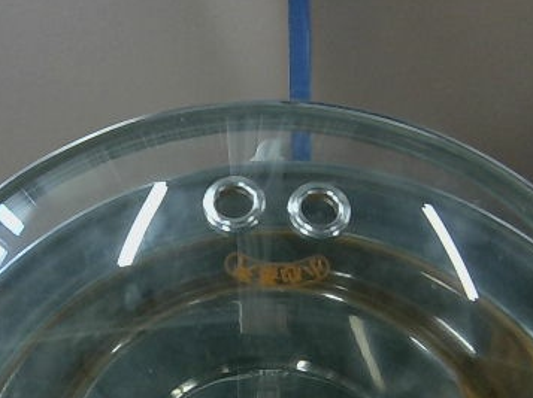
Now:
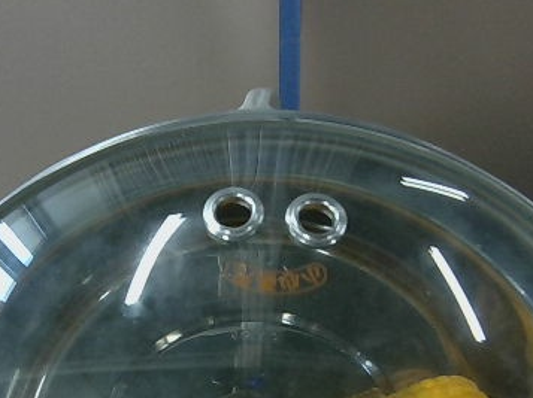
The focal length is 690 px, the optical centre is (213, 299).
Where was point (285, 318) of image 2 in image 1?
[301, 365]
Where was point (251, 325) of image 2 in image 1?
[268, 372]
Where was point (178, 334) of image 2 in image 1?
[193, 383]
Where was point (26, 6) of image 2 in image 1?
[40, 60]
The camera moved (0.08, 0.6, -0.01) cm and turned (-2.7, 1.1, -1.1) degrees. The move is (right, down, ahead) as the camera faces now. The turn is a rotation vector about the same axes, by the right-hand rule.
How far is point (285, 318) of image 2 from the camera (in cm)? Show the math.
Same point in image 1: (301, 365)
Lens distortion: small
Corrected for the turn = (301, 365) rotated by (2.7, -1.1, 1.1) degrees = (286, 334)
Disparity in y = 334 - 318 = 16 px
Pixels from centre = 334 - 299 = 35 px
Depth = (focal length * move down - pixels from centre * move ahead) / disparity = (690 * 0.6 - 35 * (-0.01)) / 16 = (414 - (-0.35)) / 16 = 414.35 / 16 = 25.9 cm
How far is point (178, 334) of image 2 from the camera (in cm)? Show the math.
Same point in image 1: (193, 383)
Lens distortion: small
Corrected for the turn = (193, 383) rotated by (2.7, -1.1, 1.1) degrees = (179, 350)
Disparity in y = 350 - 334 = 16 px
Pixels from centre = 350 - 299 = 51 px
Depth = (focal length * move down - pixels from centre * move ahead) / disparity = (690 * 0.6 - 51 * (-0.01)) / 16 = (414 - (-0.51)) / 16 = 414.51 / 16 = 25.9 cm
